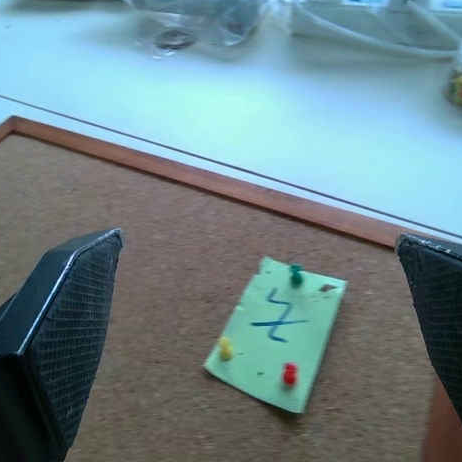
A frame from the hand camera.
Give me the width of the green note at x=281, y=322, please.
4.9 cm
How far does the camera sit from the yellow pushpin at x=225, y=347?
19.8 cm
Estimate depth: the green pushpin at x=296, y=277.
21.9 cm
